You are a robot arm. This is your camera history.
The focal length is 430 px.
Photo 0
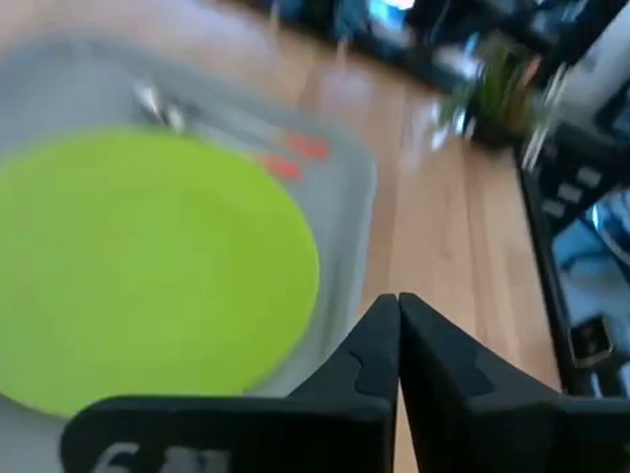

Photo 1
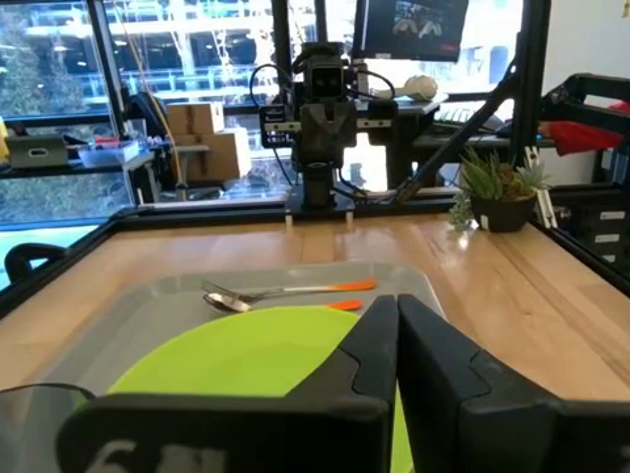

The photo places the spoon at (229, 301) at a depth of 0.486m.
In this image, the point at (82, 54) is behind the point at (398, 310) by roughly 3.069m.
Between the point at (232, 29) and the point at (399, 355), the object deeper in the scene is the point at (232, 29).
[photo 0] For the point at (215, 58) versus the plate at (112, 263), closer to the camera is the plate at (112, 263).
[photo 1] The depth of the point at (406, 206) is 0.773m.
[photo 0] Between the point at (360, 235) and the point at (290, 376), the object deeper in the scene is the point at (360, 235).
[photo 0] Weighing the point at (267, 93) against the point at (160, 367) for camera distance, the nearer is the point at (160, 367).
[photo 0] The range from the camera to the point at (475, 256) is 0.462m.
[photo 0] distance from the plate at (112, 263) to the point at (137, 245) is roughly 0.023m
